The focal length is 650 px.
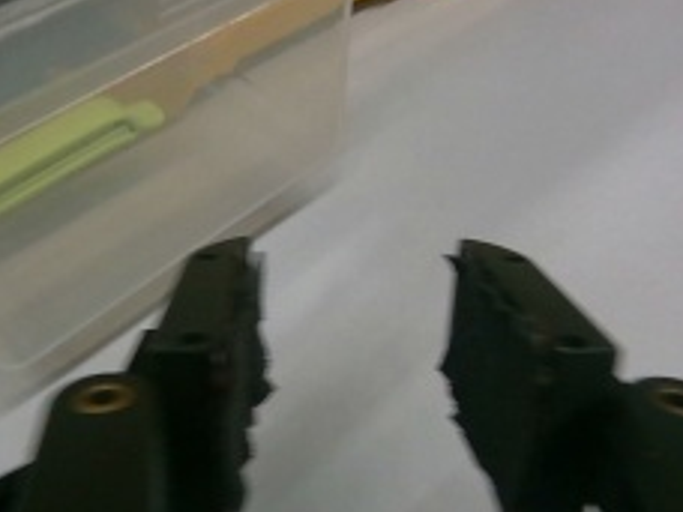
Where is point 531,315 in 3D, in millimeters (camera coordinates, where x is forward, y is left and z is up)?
(83, -23, -8)

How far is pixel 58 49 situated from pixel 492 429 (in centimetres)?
8.6

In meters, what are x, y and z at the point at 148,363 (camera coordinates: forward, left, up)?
(0.076, 0.023, -0.013)

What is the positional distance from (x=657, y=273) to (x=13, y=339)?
177 mm

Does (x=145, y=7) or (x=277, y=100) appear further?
(x=277, y=100)

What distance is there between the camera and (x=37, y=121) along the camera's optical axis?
4.02 inches

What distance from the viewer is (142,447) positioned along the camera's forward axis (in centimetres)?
6.3

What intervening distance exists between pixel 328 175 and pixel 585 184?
0.087 meters

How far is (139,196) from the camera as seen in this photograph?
14.5cm

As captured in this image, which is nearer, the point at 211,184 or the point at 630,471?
the point at 630,471

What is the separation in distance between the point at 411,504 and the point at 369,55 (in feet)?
0.615

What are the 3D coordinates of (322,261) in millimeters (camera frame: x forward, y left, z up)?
(199, 6, -2)

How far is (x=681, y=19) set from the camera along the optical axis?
296 millimetres

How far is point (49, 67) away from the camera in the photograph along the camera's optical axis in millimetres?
99

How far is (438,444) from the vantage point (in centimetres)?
16.1

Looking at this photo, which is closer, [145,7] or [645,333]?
[145,7]

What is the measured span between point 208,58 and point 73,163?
1.41 inches

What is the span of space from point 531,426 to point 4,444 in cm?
13.6

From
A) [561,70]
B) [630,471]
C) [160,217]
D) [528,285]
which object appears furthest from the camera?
[561,70]

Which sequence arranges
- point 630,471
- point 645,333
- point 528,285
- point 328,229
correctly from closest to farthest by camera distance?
point 630,471, point 528,285, point 645,333, point 328,229

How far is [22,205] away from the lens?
0.400 feet

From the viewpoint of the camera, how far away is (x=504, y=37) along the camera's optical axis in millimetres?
284

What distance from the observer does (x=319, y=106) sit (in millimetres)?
178
